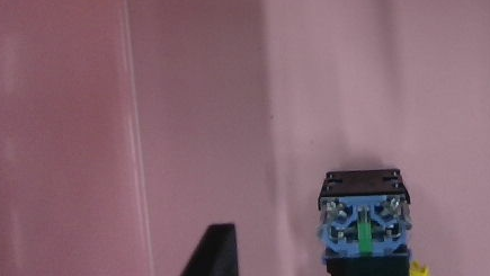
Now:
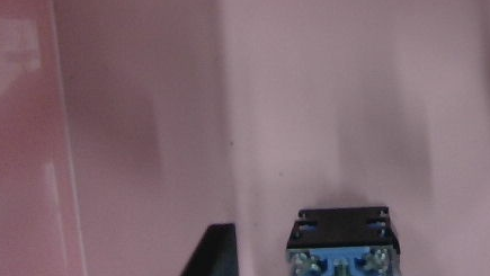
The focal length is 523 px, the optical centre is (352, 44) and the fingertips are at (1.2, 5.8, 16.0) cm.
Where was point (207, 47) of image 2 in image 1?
[252, 39]
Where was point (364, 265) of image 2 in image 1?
[382, 211]
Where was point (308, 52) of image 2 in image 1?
[334, 42]
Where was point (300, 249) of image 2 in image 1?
[330, 198]
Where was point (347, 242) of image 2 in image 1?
[368, 192]
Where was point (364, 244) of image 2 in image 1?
[382, 194]
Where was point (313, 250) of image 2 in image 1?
[341, 198]
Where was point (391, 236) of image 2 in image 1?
[403, 188]
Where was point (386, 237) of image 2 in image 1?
[400, 188]
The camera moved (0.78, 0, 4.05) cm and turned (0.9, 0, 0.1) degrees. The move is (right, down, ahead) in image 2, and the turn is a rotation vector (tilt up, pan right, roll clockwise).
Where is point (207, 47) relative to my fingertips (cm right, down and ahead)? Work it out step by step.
Match in image 1: (252, 39)
Lens distortion: small
With the camera's turn undone = (252, 39) rotated by (-0.9, 0, -0.1) degrees = (252, 47)
Parallax in x = 252 − 207 = 45 px
Pixels from centre = 252 − 352 = -100 px
Depth = (focal length × move right − pixels from centre × move ahead) ÷ parallax = (523 × 0.78 − (-100) × 4.05) ÷ 45 = (407.94 − (-405)) ÷ 45 = 812.94 ÷ 45 = 18.1 cm
Right of the camera = (x − centre x) × depth ÷ focal length = (207 − 352) × 18.1 ÷ 523 = -5.0 cm
Down from the camera = (y − centre y) × depth ÷ focal length = (47 − 44) × 18.1 ÷ 523 = 0.1 cm
Offset = (right, down, depth) − fingertips = (-5.0, 0.1, 18.1) − (1.2, 5.8, 16.0) = (-6.2, -5.7, 2.1) cm
If I closed now, would that point be between the fingertips? no
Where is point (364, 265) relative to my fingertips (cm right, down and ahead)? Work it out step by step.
Match in image 1: (382, 211)
Lens distortion: small
With the camera's turn undone = (382, 211) rotated by (-0.9, 0, -0.1) degrees = (382, 220)
Parallax in y = 220 − 265 = -45 px
Pixels from centre = 220 − 44 = 176 px
Depth = (focal length × move down − pixels from centre × move ahead) ÷ parallax = (523 × 0 − 176 × 4.05) ÷ (-45) = (0 − 712.8) ÷ (-45) = -712.8 ÷ (-45) = 15.8 cm
Right of the camera = (x − centre x) × depth ÷ focal length = (364 − 352) × 15.8 ÷ 523 = 0.4 cm
Down from the camera = (y − centre y) × depth ÷ focal length = (265 − 44) × 15.8 ÷ 523 = 6.7 cm
Offset = (right, down, depth) − fingertips = (0.4, 6.7, 15.8) − (1.2, 5.8, 16.0) = (-0.8, 0.9, -0.2) cm
If I closed now, would that point be between the fingertips? yes
